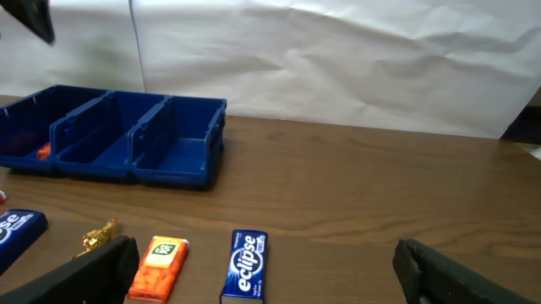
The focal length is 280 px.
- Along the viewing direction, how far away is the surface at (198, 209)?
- about 355mm
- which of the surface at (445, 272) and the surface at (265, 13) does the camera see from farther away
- the surface at (265, 13)
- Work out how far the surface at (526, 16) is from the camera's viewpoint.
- about 489mm
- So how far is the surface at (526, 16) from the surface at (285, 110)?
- about 459mm
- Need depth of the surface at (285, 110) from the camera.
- about 598mm
